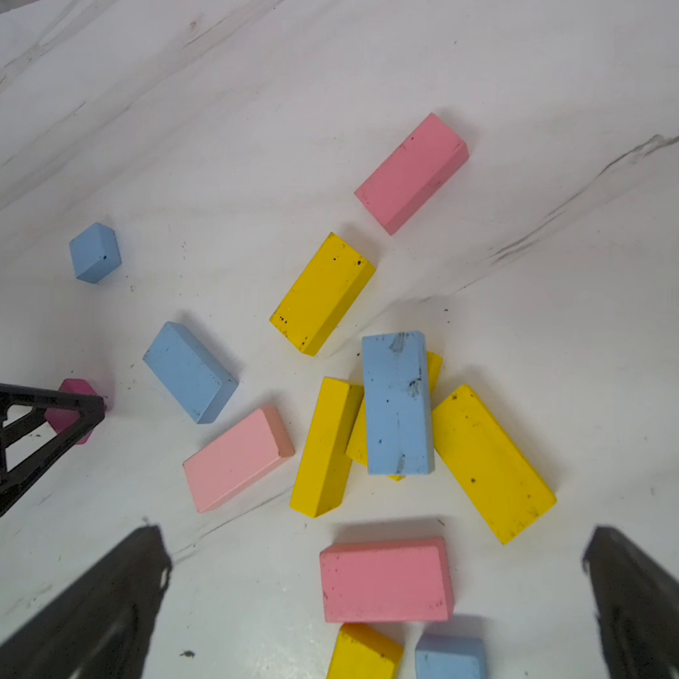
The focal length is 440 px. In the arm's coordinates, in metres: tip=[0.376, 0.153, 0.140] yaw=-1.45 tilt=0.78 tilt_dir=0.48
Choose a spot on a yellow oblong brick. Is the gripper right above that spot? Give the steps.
Yellow oblong brick: pixel (504, 486)
Going straight down, the gripper lands at: (461, 490)
Gap right in the picture: about 0.022 m
Gap up in the picture: about 0.003 m
Picture right, in the arm's axes = (cos(yaw), sin(yaw)) = (cos(-1.45), sin(-1.45)) = (0.121, -0.993)
Picture up, in the arm's axes = (-sin(yaw), cos(yaw)) = (0.993, 0.121)
Move = gap right * picture right + gap up * picture up = 0.022 * (0.121, -0.993) + 0.003 * (0.993, 0.121) = (0.006, -0.021) m
Target = tip + move = (0.376, 0.153) + (0.006, -0.021) = (0.382, 0.132) m
Distance to move = sqrt(0.006^2 + (-0.021)^2) = 0.022 m
Lined up (within 0.02 m)? 0.022 >= 0.02, so no
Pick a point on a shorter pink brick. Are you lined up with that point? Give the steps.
Shorter pink brick: pixel (250, 451)
Going straight down, the gripper lands at: (461, 490)
Gap right in the picture: about -0.113 m
Gap up in the picture: about 0.016 m
Picture right, in the arm's axes = (cos(yaw), sin(yaw)) = (cos(-1.45), sin(-1.45)) = (0.121, -0.993)
Picture up, in the arm's axes = (-sin(yaw), cos(yaw)) = (0.993, 0.121)
Move = gap right * picture right + gap up * picture up = -0.113 * (0.121, -0.993) + 0.016 * (0.993, 0.121) = (0.002, 0.114) m
Target = tip + move = (0.376, 0.153) + (0.002, 0.114) = (0.378, 0.267) m
Distance to move = sqrt(0.002^2 + 0.114^2) = 0.114 m
Lined up (within 0.02 m)? 0.114 >= 0.02, so no
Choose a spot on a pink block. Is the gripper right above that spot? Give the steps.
Pink block: pixel (431, 154)
Going straight down, the gripper lands at: (461, 490)
Gap right in the picture: about -0.006 m
Gap up in the picture: about 0.162 m
Picture right, in the arm's axes = (cos(yaw), sin(yaw)) = (cos(-1.45), sin(-1.45)) = (0.121, -0.993)
Picture up, in the arm's axes = (-sin(yaw), cos(yaw)) = (0.993, 0.121)
Move = gap right * picture right + gap up * picture up = -0.006 * (0.121, -0.993) + 0.162 * (0.993, 0.121) = (0.160, 0.026) m
Target = tip + move = (0.376, 0.153) + (0.160, 0.026) = (0.536, 0.179) m
Distance to move = sqrt(0.160^2 + 0.026^2) = 0.162 m
Lined up (within 0.02 m)? 0.162 >= 0.02, so no
